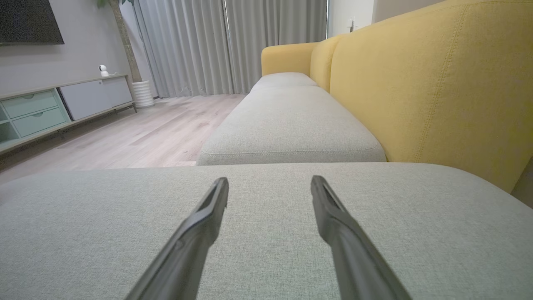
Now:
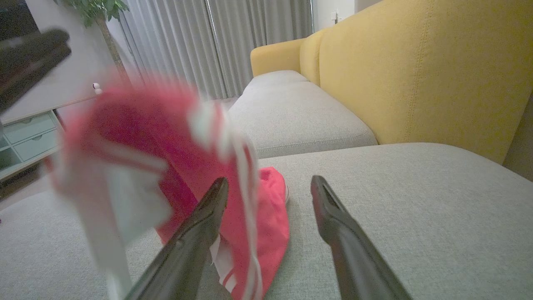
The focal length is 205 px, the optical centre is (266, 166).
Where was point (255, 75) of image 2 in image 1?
[264, 74]
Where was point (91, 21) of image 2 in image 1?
[105, 2]
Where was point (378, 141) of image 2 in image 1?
[387, 157]
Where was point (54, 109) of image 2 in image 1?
[57, 87]
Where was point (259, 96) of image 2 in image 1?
[268, 96]
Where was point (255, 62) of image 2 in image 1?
[265, 61]
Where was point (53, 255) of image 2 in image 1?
[39, 249]
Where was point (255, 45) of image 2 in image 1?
[266, 44]
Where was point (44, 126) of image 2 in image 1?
[46, 103]
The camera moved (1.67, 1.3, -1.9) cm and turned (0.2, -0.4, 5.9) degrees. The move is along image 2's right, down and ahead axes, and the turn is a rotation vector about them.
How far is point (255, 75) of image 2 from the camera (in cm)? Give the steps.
Same point in image 1: (264, 74)
Lens distortion: small
Without the rotation = (264, 74) rotated by (-0.2, 0.4, -5.9) degrees = (256, 75)
Shift in x = 256 - 255 = 1 px, too small to triangulate
Depth by eye: about 268.5 cm
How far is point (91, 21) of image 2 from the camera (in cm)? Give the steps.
Same point in image 1: (105, 2)
Lens distortion: too large to triangulate
Depth by eye: about 253.7 cm
